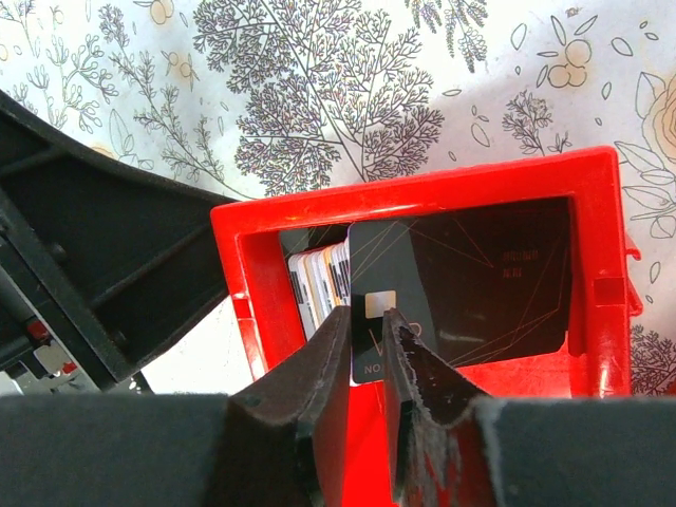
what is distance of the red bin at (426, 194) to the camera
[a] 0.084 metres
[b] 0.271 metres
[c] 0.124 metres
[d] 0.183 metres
c
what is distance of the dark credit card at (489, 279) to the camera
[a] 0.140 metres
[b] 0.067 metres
a
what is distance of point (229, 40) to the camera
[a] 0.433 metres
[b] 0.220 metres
b
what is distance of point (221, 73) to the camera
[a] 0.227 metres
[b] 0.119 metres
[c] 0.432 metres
a
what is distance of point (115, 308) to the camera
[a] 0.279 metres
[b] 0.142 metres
b
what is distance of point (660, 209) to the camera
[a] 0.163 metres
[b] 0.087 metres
a
